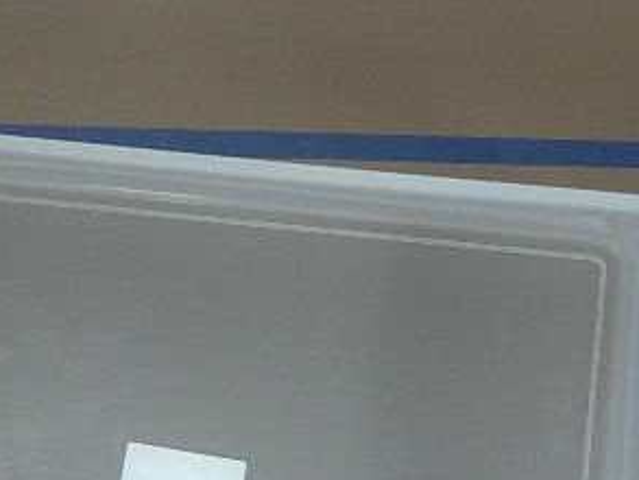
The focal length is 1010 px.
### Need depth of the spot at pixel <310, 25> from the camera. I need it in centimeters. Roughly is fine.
38 centimetres

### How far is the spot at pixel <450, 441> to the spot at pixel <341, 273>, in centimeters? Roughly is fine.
7 centimetres

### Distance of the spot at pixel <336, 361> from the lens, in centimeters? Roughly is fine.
38 centimetres

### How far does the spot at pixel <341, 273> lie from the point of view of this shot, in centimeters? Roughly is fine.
38 centimetres

